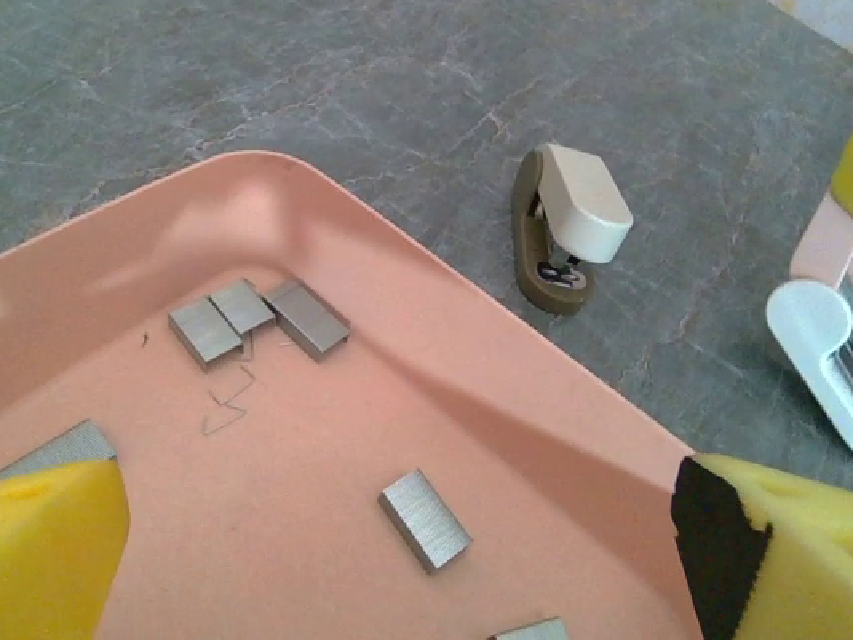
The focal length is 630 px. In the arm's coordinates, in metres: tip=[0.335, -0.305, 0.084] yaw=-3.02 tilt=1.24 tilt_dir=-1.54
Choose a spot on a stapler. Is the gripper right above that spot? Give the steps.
Stapler: at (569, 205)
Going straight down, the gripper lands at: (323, 616)
Offset right in the image ≈ 0.063 m
Offset up in the image ≈ 0.114 m
Image right, in the arm's axes = (cos(yaw), sin(yaw)) = (cos(-3.02), sin(-3.02)) = (-0.993, -0.121)
Image up, in the arm's axes = (-sin(yaw), cos(yaw)) = (0.121, -0.993)
Move = offset right · image right + offset up · image up = 0.063 · (-0.993, -0.121) + 0.114 · (0.121, -0.993) = (-0.049, -0.121) m
New position = tip + move = (0.335, -0.305) + (-0.049, -0.121) = (0.286, -0.426) m
Distance to move = √((-0.049)² + (-0.121)²) = 0.131 m
Lined up (within 0.02 m)? 0.131 ≥ 0.02, so no
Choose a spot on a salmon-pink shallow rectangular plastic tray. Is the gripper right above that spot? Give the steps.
Salmon-pink shallow rectangular plastic tray: at (264, 540)
Going straight down, the gripper lands at: (323, 616)
Offset right in the image ≈ -0.016 m
Offset up in the image ≈ 0.016 m
Image right, in the arm's axes = (cos(yaw), sin(yaw)) = (cos(-3.02), sin(-3.02)) = (-0.993, -0.121)
Image up, in the arm's axes = (-sin(yaw), cos(yaw)) = (0.121, -0.993)
Move = offset right · image right + offset up · image up = -0.016 · (-0.993, -0.121) + 0.016 · (0.121, -0.993) = (0.018, -0.014) m
New position = tip + move = (0.335, -0.305) + (0.018, -0.014) = (0.353, -0.319) m
Distance to move = √(0.018² + (-0.014)²) = 0.023 m
Lined up (within 0.02 m)? 0.023 ≥ 0.02, so no
